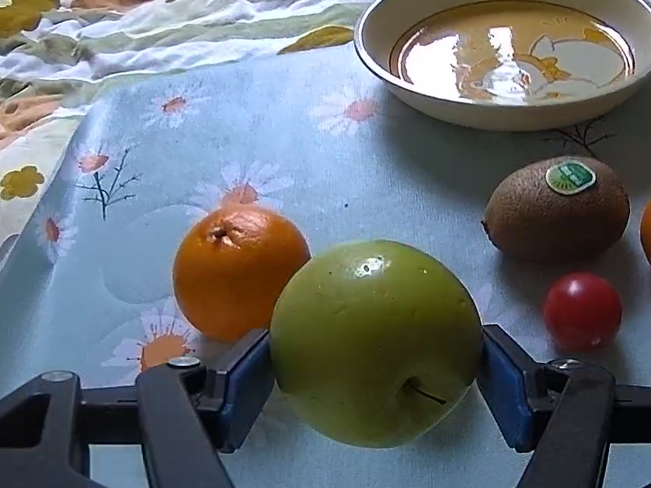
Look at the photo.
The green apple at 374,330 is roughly 0.049 metres across.
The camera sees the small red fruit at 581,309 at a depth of 0.209 metres.
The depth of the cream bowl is 0.371 metres.
